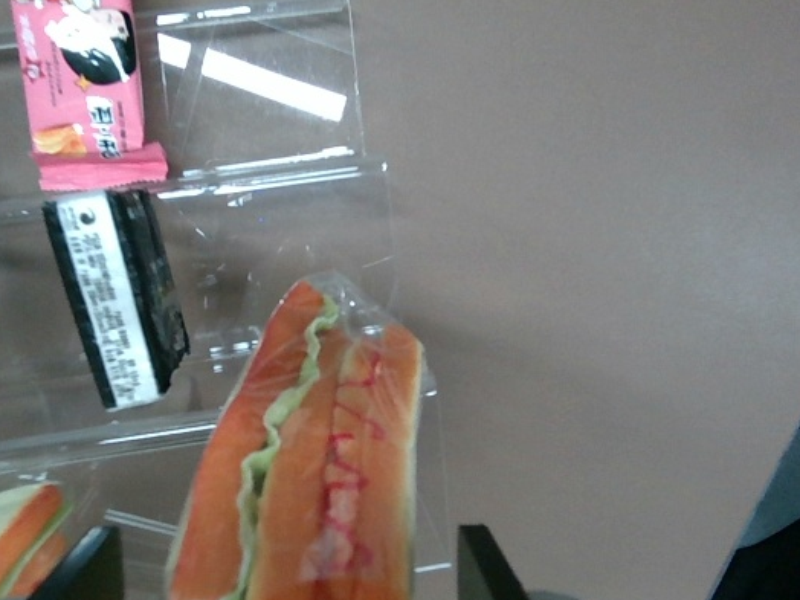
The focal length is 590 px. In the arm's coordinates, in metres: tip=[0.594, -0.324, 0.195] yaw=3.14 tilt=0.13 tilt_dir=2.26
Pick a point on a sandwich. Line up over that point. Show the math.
Sandwich: pixel (309, 498)
Spot straight below the gripper: (295, 532)
Error right in the picture ≈ 0.003 m
Error up in the picture ≈ 0.024 m
Picture right, in the arm's axes = (cos(yaw), sin(yaw)) = (cos(3.14), sin(3.14)) = (-1.000, 0.002)
Picture up, in the arm's axes = (-sin(yaw), cos(yaw)) = (-0.002, -1.000)
Move = error right · picture right + error up · picture up = 0.003 · (-1.000, 0.002) + 0.024 · (-0.002, -1.000) = (-0.003, -0.024) m
New position = tip + move = (0.594, -0.324) + (-0.003, -0.024) = (0.591, -0.348) m
Distance to move = √((-0.003)² + (-0.024)²) = 0.024 m
Lined up before moving (within 0.02 m)? 0.024 ≥ 0.02, so no
